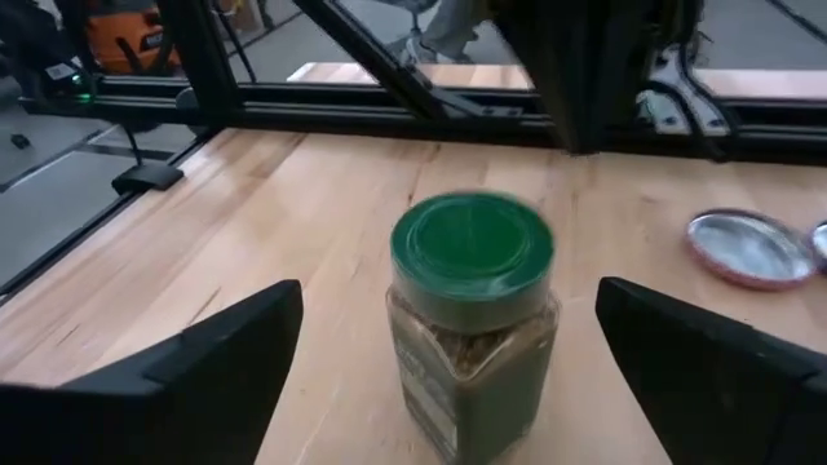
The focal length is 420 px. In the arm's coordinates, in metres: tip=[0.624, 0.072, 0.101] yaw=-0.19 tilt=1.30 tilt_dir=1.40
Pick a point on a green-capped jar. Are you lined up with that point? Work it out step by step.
Green-capped jar: at (474, 328)
Where the gripper would land, going straight down: (450, 303)
Gap right in the picture ≈ 0.006 m
Gap up in the picture ≈ -0.004 m
Picture right, in the arm's axes = (cos(yaw), sin(yaw)) = (cos(-0.19), sin(-0.19)) = (0.982, -0.189)
Picture up, in the arm's axes = (-sin(yaw), cos(yaw)) = (0.189, 0.982)
Move = gap right · picture right + gap up · picture up = 0.006 · (0.982, -0.189) + (-0.004) · (0.189, 0.982) = (0.005, -0.005) m
Goal = tip + move = (0.624, 0.072) + (0.005, -0.005) = (0.629, 0.067) m
Distance to move = √(0.005² + (-0.005)²) = 0.007 m
Lined up (within 0.02 m)? 0.007 < 0.02, so yes
